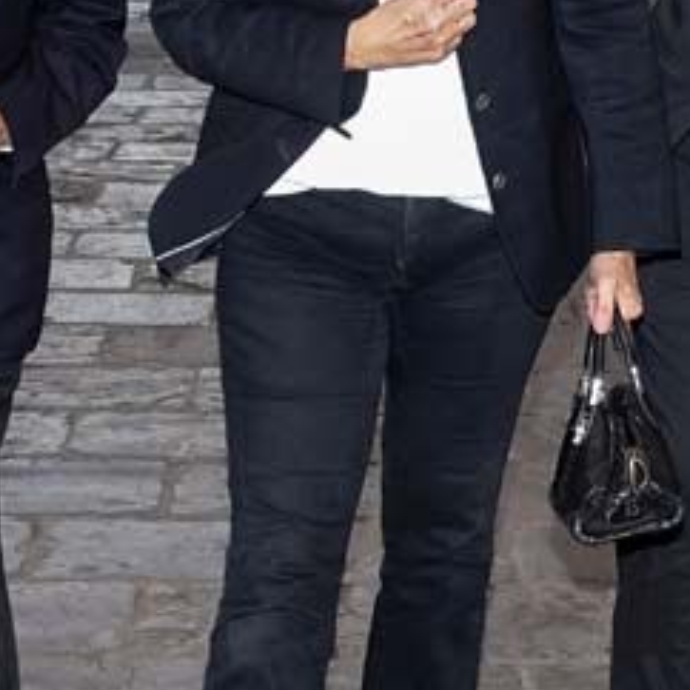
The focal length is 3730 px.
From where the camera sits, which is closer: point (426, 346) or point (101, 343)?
point (426, 346)

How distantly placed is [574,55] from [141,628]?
8.10ft

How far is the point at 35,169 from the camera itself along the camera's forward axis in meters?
5.19

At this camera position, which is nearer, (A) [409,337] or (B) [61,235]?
(A) [409,337]

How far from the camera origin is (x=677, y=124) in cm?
517

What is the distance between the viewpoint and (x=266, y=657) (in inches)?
187

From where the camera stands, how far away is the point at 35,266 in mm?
5217

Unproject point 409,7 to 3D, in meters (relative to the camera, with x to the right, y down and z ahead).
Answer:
(0.08, -0.41, 4.52)

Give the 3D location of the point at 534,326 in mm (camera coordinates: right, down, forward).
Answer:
(248, -24, 4886)

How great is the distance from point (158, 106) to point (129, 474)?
24.6 ft

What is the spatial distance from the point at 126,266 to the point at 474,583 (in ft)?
21.8

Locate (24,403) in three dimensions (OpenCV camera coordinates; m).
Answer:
(-0.80, 0.15, 9.29)

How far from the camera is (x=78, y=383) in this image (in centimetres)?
956

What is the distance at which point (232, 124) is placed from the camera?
4773 mm

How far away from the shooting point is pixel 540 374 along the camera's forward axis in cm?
965

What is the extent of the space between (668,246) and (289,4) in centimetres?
63

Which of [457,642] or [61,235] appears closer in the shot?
[457,642]

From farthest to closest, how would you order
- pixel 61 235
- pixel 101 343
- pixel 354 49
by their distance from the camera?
1. pixel 61 235
2. pixel 101 343
3. pixel 354 49

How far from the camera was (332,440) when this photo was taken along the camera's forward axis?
4.76 metres

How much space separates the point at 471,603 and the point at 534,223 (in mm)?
554

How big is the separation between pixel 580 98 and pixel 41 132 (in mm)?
762

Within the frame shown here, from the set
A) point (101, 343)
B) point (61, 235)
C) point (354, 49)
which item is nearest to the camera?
point (354, 49)

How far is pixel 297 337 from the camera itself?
4748 mm
